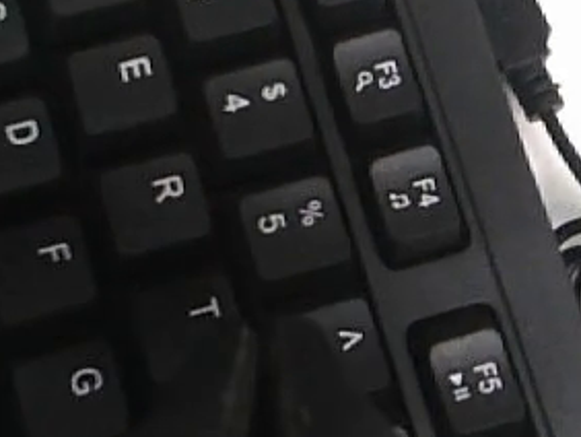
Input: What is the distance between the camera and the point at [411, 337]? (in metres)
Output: 0.154 metres
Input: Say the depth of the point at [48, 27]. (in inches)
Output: 6.0 inches
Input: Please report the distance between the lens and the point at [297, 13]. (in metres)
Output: 0.159 metres
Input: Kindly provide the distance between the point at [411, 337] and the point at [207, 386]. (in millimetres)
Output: 62 millimetres
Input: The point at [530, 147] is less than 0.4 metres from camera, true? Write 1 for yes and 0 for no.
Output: 1
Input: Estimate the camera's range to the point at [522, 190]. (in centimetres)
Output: 15.8 centimetres
